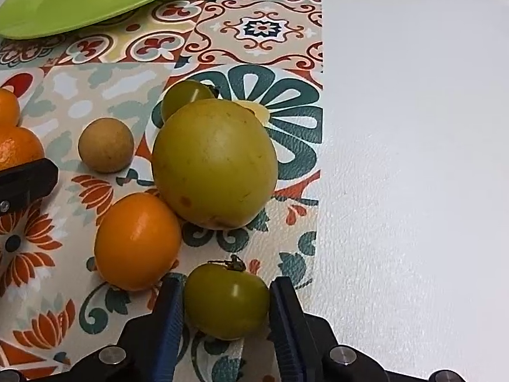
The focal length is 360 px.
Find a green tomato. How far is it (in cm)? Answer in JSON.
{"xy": [225, 301], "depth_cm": 11.0}
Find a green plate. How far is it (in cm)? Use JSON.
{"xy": [57, 1], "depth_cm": 29.7}
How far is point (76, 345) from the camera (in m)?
0.128
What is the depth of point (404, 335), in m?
0.121
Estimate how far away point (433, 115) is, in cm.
18.2
